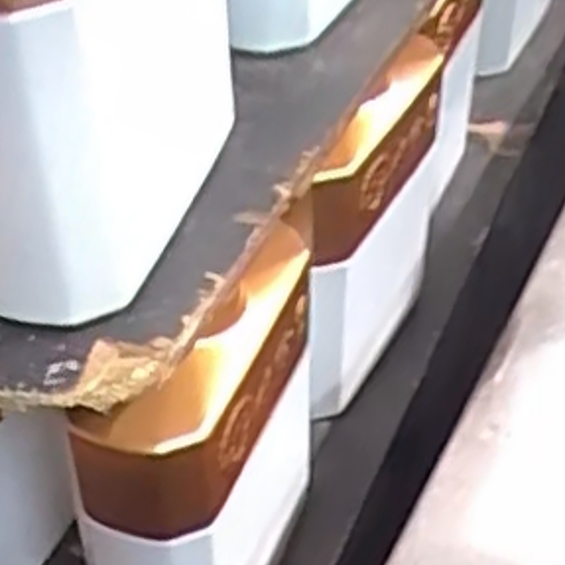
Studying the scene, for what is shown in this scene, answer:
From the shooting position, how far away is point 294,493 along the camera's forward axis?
0.465 metres

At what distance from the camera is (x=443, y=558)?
0.329 metres

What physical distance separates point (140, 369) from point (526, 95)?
380 millimetres

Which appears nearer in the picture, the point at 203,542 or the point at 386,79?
the point at 203,542

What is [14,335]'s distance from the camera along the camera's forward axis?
31.5cm

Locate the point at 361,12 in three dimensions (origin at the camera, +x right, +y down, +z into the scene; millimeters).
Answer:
(25, -87, 399)

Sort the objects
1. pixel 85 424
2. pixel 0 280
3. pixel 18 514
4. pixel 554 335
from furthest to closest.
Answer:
pixel 18 514 > pixel 554 335 > pixel 85 424 > pixel 0 280

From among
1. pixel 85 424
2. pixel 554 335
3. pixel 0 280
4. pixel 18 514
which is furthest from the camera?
pixel 18 514

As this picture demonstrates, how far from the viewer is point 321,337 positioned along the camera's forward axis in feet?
1.589

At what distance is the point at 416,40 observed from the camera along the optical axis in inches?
17.17

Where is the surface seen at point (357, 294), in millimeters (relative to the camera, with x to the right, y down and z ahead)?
(30, 5, 480)

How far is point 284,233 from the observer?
15.92 inches

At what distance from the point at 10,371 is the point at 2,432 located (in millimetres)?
106

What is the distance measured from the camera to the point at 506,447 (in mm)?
358

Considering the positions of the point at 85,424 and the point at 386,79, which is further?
the point at 386,79

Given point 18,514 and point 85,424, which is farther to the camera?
point 18,514

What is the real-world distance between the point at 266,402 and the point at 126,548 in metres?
0.065

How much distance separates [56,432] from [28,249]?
4.18 inches

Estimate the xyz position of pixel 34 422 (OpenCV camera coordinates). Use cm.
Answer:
(-8.1, 4.6, 38.9)

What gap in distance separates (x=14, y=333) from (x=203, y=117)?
0.109 metres

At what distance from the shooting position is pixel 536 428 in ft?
1.181

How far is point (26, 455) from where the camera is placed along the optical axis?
404mm

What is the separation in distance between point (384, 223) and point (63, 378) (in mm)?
208
